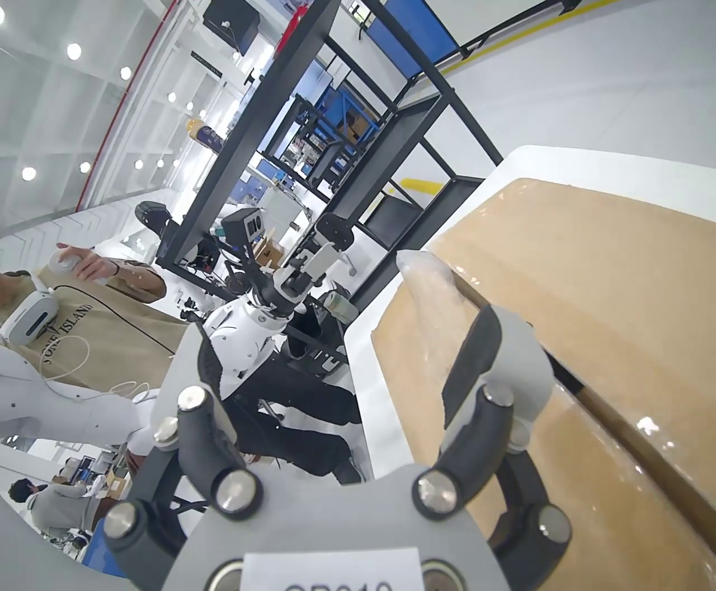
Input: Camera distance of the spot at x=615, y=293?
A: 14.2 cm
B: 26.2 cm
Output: A
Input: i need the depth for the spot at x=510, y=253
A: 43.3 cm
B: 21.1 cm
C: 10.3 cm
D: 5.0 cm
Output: B
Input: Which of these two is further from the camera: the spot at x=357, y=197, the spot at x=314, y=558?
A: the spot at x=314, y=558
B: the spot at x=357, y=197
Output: B
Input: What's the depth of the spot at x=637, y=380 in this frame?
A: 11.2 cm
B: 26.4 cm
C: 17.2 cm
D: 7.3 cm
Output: A
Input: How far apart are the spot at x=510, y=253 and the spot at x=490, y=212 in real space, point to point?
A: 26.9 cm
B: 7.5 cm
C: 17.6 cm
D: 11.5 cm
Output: B
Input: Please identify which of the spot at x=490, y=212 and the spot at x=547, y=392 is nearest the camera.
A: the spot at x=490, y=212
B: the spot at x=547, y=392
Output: B
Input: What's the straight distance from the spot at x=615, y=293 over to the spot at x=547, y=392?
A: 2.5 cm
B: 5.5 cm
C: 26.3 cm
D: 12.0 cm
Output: D
